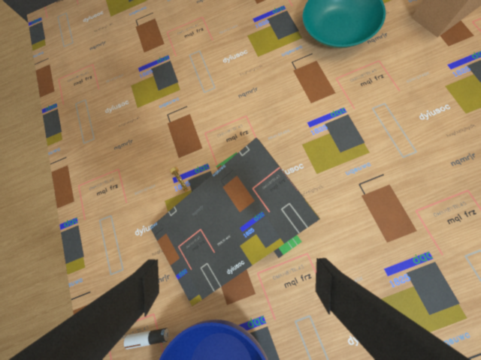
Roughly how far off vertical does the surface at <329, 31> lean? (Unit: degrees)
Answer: 90
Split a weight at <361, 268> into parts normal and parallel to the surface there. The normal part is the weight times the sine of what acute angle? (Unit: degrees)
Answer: 90
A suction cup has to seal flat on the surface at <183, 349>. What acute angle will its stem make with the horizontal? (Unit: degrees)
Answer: 38
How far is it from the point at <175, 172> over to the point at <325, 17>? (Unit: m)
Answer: 0.327
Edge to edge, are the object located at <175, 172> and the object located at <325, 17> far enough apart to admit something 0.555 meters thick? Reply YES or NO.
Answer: NO
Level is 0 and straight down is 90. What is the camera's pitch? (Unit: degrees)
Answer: 74
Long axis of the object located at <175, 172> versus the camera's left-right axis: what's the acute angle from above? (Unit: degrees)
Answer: 56
